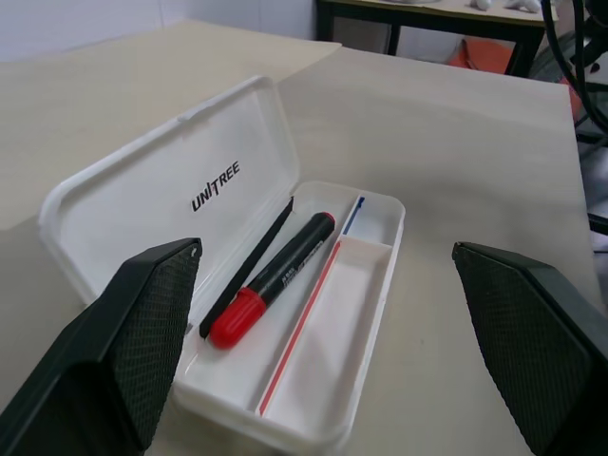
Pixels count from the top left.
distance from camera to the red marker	17 centimeters
